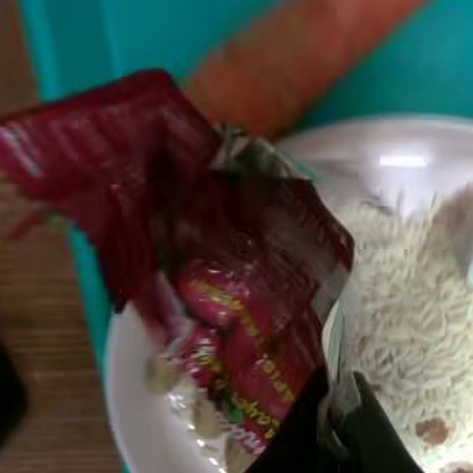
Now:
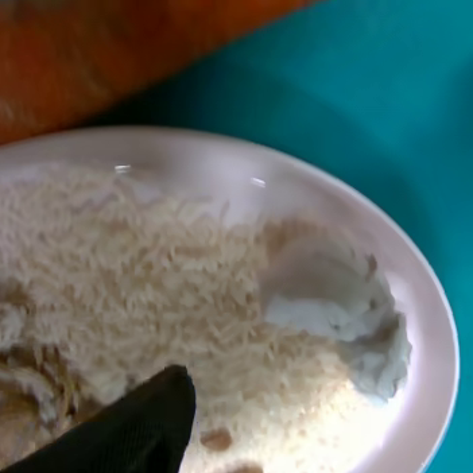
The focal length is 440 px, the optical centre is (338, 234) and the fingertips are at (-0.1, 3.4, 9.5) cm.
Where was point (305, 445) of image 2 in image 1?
out of view
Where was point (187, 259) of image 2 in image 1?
[376, 250]
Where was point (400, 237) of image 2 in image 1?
out of view
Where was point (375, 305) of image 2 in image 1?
out of view
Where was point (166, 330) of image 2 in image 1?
[369, 320]
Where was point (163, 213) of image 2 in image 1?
[348, 212]
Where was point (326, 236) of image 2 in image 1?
out of view
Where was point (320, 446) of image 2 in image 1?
out of view
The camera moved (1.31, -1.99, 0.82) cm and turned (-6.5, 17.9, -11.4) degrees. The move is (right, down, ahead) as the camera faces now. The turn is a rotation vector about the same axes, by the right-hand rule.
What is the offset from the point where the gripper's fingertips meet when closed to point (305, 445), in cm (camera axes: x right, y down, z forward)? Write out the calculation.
In image 1: out of view, so can't triangulate
Depth by eye ≈ 16.8 cm
Right of the camera = (x − centre x) × depth ÷ focal length = (305 − 338) × 16.8 ÷ 440 = -1.3 cm
Down from the camera = (y − centre y) × depth ÷ focal length = (445 − 234) × 16.8 ÷ 440 = 8.1 cm
From the fingertips = (right, down, depth) − fingertips = (-1.3, 8.1, 16.8) − (-0.1, 3.4, 9.5) = (-1.2, 4.7, 7.3) cm
Is that point where the fingertips would close? no
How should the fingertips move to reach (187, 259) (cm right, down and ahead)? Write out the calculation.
In image 1: (376, 250)
Lens distortion: small
Without the rotation = (376, 250) rotated by (6.5, -17.9, 11.4) degrees = (238, 193)
Disparity in y = 193 − 259 = -66 px
Pixels from centre = 193 − 234 = -41 px
Depth = (focal length × move down − pixels from centre × move ahead) ÷ disparity = (440 × (-1.99) − (-41) × 0.82) ÷ (-66) = (-875.6 − (-33.62)) ÷ (-66) = -841.98 ÷ (-66) = 12.8 cm
Right of the camera = (x − centre x) × depth ÷ focal length = (187 − 338) × 12.8 ÷ 440 = -4.4 cm
Down from the camera = (y − centre y) × depth ÷ focal length = (259 − 234) × 12.8 ÷ 440 = 0.7 cm
From the fingertips = (right, down, depth) − fingertips = (-4.4, 0.7, 12.8) − (-0.1, 3.4, 9.5) = (-4.3, -2.7, 3.3) cm
Is that point where the fingertips would close? no
